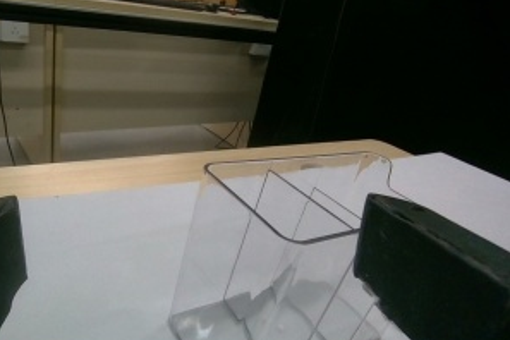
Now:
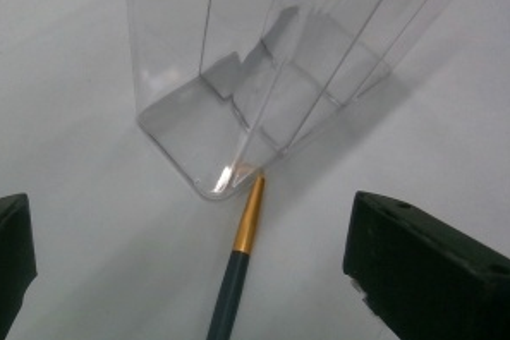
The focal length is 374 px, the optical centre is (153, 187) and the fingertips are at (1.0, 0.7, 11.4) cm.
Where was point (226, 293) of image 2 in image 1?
out of view
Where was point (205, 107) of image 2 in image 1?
[223, 323]
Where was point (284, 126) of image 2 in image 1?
out of view
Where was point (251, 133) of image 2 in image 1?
out of view
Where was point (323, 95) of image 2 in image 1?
[316, 333]
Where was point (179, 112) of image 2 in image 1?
[203, 322]
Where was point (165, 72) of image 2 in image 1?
[198, 292]
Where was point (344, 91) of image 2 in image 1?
out of view
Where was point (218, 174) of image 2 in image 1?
out of view
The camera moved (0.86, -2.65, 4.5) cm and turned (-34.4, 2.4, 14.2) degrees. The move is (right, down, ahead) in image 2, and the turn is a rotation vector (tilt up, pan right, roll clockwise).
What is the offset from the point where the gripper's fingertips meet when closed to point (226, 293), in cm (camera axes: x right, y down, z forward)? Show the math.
Match in image 1: out of view, so can't triangulate
Estimated depth ≈ 14.0 cm
Right of the camera = (x - centre x) * depth / focal length = (226 - 153) * 14.0 / 374 = 2.7 cm
Down from the camera = (y - centre y) * depth / focal length = (293 - 187) * 14.0 / 374 = 4.0 cm
Offset = (right, down, depth) - fingertips = (2.7, 4.0, 14.0) - (1.0, 0.7, 11.4) = (1.7, 3.3, 2.6) cm
Between the fingers? no
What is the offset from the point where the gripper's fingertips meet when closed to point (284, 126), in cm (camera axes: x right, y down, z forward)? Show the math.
Match in image 1: out of view, so can't triangulate
Estimated depth ≈ 13.5 cm
Right of the camera = (x - centre x) * depth / focal length = (284 - 153) * 13.5 / 374 = 4.7 cm
Down from the camera = (y - centre y) * depth / focal length = (126 - 187) * 13.5 / 374 = -2.2 cm
Offset = (right, down, depth) - fingertips = (4.7, -2.2, 13.5) - (1.0, 0.7, 11.4) = (3.7, -2.9, 2.1) cm
Between the fingers? no
